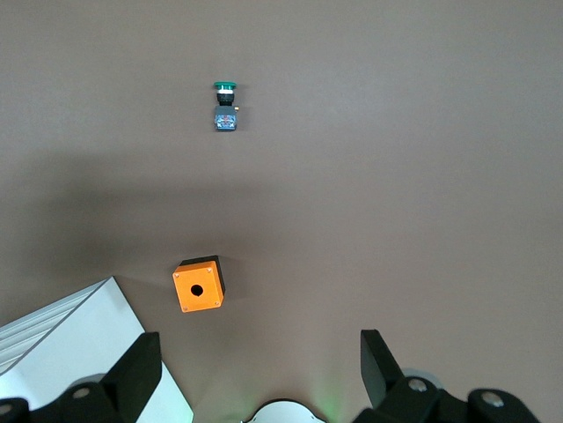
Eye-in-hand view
Can you tell how far point x=217, y=24 is from the camera? In inches, please.
Answer:
Approximately 22.3 in.
What's the range from the camera to the orange box at x=200, y=284? In inches, please.
Answer:
Approximately 23.8 in.
Which is farther out, point x=427, y=394 or point x=201, y=259?
Answer:
Point x=201, y=259.
I need the actual distance from the orange box at x=200, y=284 to the green-capped button at x=226, y=105, not the on-screen one. In inches, please.
Answer:
Approximately 12.4 in.
Distance of point x=71, y=26 relative to point x=508, y=84? In inches, please.
Answer:
Approximately 29.8 in.
Less than 39 in between the lens and the green-capped button at x=226, y=105?
Answer:
Yep.
Along the viewing direction, how far away is point x=54, y=268? In inches, please.
Answer:
Approximately 26.0 in.
Roughly how far is point x=217, y=24 from point x=54, y=268 in the actual scene? In inches, please.
Answer:
Approximately 21.7 in.
